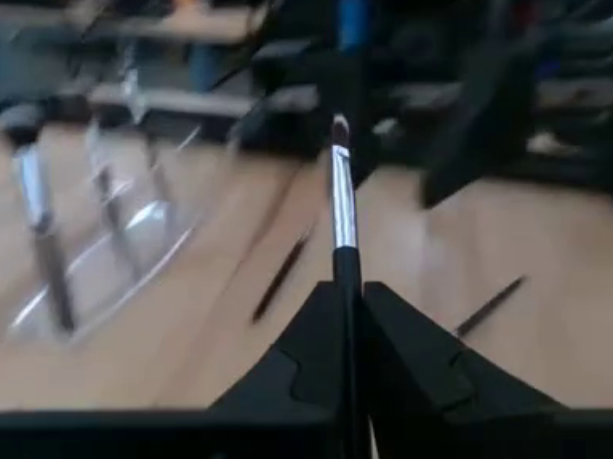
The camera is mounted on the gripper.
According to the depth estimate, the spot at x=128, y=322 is thirty-three centimetres from the camera.
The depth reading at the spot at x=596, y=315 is thirty-six centimetres.
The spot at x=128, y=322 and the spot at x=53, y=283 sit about five centimetres from each other.
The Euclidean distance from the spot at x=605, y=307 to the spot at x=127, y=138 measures fifty-two centimetres.
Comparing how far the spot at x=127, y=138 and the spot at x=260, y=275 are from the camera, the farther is the spot at x=127, y=138.
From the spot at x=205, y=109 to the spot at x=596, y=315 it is fifty-one centimetres.
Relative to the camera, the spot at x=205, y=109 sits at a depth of sixty-eight centimetres.
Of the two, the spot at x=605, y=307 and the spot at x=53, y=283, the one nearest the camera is the spot at x=53, y=283.
